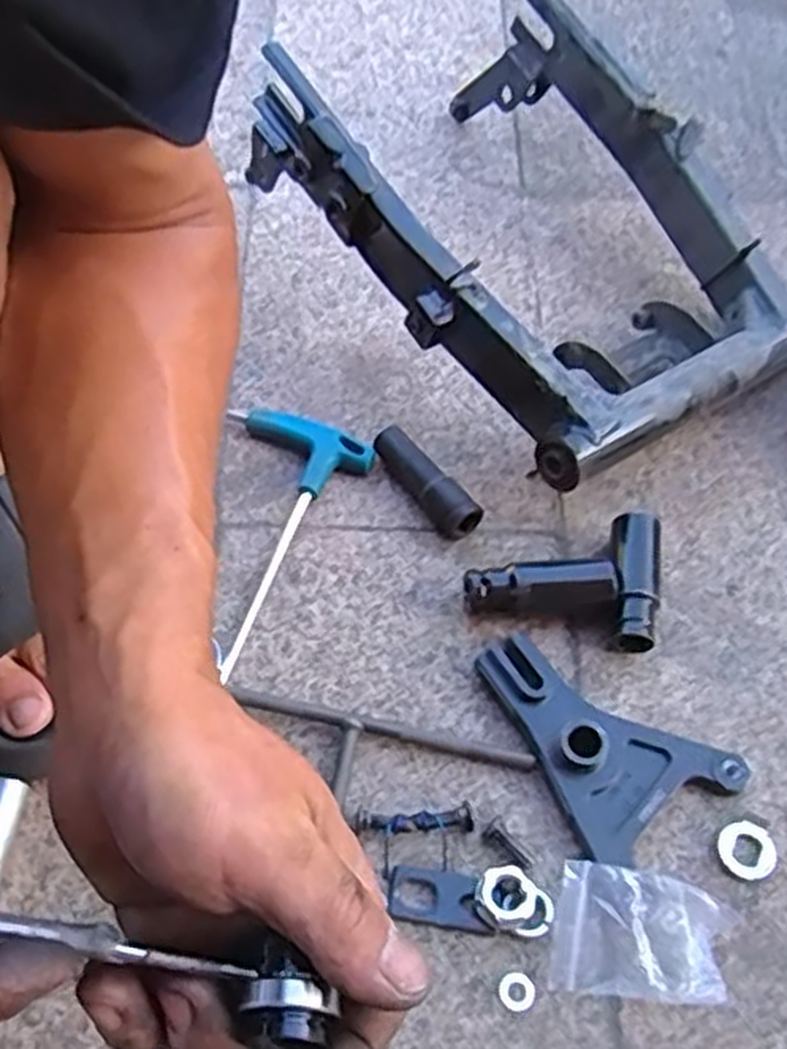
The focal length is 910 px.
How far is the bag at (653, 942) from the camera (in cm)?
40.9
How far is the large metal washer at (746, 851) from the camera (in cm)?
43.8
